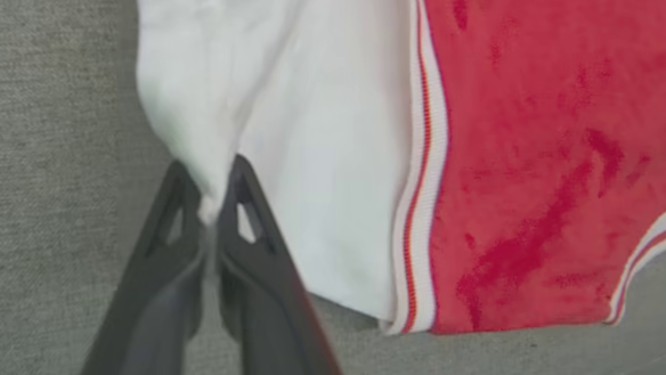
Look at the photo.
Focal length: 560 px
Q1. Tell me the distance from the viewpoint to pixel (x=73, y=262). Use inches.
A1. around 5.3 in

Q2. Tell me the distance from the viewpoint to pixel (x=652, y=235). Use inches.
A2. around 9.2 in

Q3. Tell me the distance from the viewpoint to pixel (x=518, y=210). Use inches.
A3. around 8.0 in

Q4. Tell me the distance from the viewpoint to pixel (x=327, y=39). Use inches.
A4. around 6.3 in

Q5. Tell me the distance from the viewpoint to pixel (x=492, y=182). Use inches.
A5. around 7.8 in

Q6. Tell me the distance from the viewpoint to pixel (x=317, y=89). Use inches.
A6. around 6.2 in

